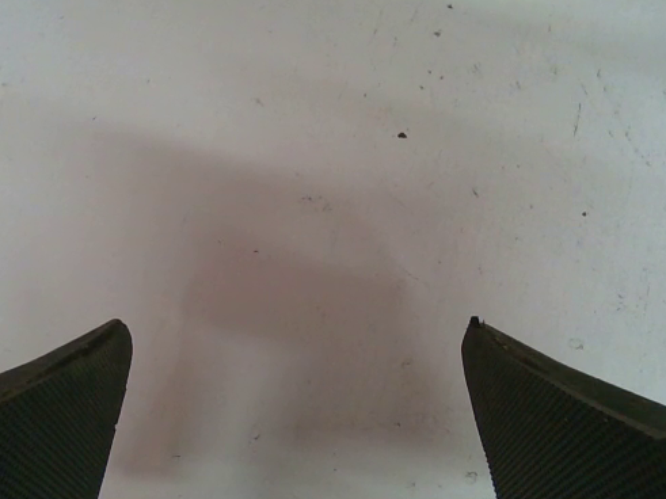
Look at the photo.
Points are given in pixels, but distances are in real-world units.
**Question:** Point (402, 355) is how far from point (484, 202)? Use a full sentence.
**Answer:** The direct distance between point (484, 202) and point (402, 355) works out to 0.068 meters.

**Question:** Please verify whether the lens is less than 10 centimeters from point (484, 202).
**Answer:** Nope

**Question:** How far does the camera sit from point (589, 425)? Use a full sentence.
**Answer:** Point (589, 425) is at a depth of 0.087 meters.

